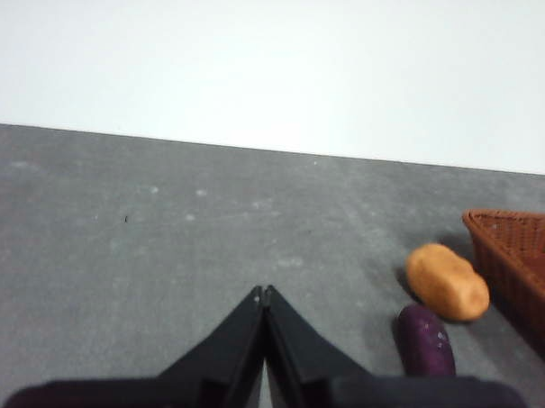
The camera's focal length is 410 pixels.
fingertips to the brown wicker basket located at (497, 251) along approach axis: 30 cm
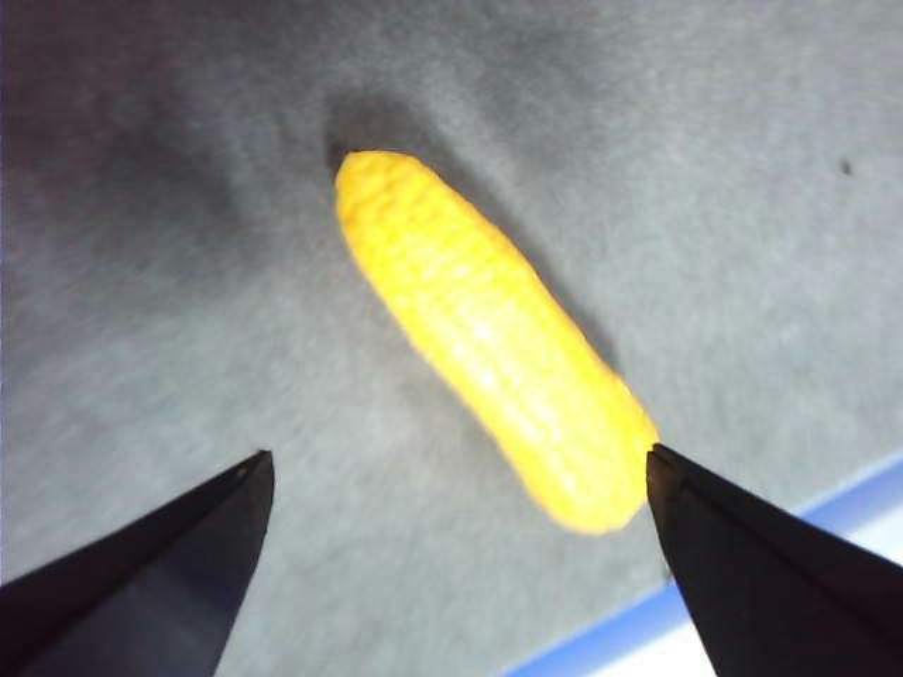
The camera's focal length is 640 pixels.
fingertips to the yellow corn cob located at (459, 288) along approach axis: 4 cm
